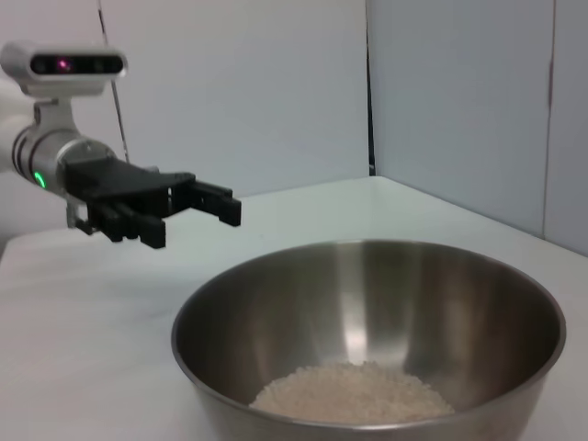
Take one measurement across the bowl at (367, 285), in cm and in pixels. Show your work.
True span ~ 20.6 cm
Edges: (171, 340), (565, 340)
Span in pixels = 565 - 171 = 394 px
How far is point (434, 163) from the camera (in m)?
0.83
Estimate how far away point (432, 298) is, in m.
0.41
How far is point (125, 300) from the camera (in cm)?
57.5
